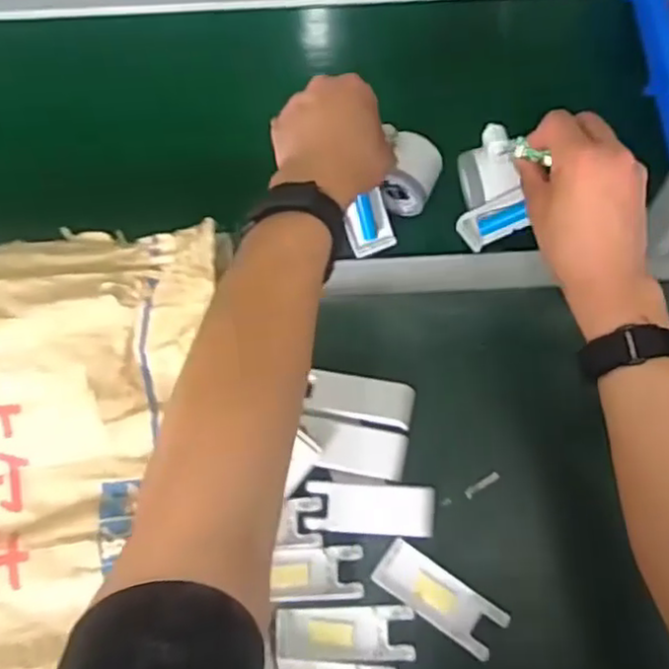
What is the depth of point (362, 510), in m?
0.543
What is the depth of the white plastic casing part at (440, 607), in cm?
52.7
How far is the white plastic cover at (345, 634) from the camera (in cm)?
52.2
